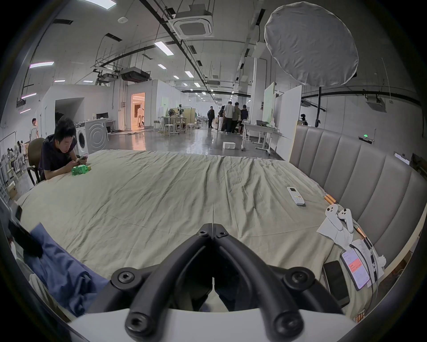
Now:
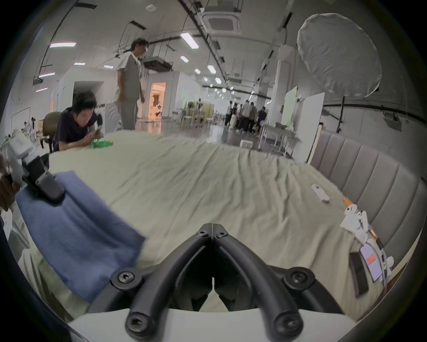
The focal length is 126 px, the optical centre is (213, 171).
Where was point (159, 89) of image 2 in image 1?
[139, 99]
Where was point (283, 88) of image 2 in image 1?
[261, 84]
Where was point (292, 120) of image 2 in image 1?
[272, 116]
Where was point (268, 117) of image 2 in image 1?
[250, 115]
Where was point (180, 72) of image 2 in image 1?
[158, 80]
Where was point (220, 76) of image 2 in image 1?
[199, 79]
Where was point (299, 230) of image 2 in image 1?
[260, 246]
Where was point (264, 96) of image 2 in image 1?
[245, 94]
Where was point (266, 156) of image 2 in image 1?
[240, 161]
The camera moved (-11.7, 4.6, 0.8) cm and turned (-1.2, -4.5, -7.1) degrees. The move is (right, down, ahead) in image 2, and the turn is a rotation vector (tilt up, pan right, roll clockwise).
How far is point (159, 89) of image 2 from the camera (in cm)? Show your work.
Same point in image 1: (139, 99)
Lens distortion: too large to triangulate
Depth ≈ 610.0 cm
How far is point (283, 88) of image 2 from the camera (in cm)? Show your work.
Same point in image 1: (261, 84)
Lens distortion: too large to triangulate
Depth ≈ 445.3 cm
